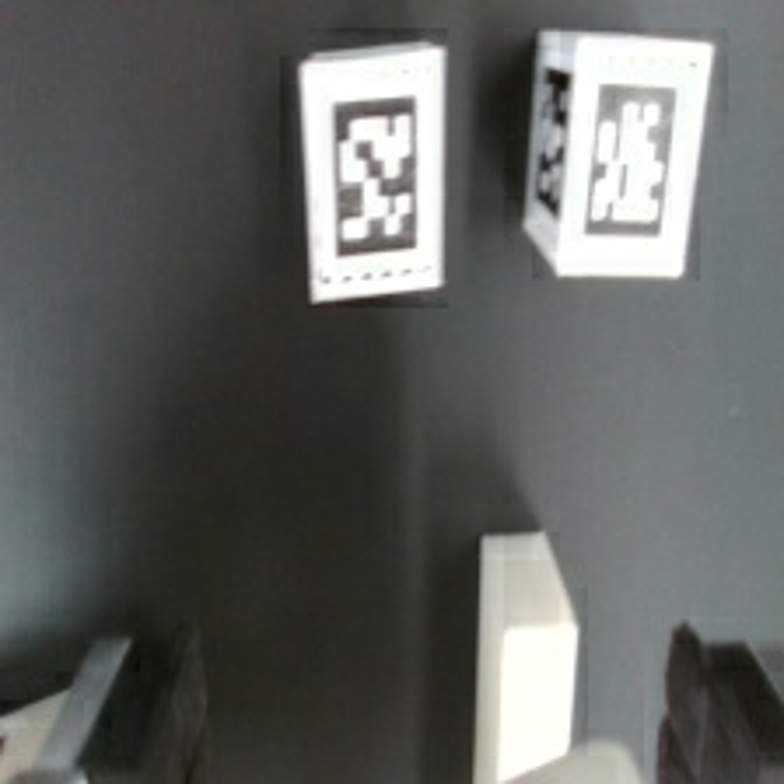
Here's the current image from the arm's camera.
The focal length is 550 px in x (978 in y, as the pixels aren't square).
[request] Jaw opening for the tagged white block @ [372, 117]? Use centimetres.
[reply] Around 3.2 centimetres, I'd say.
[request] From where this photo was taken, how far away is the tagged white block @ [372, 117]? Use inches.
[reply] I'd say 5.0 inches.
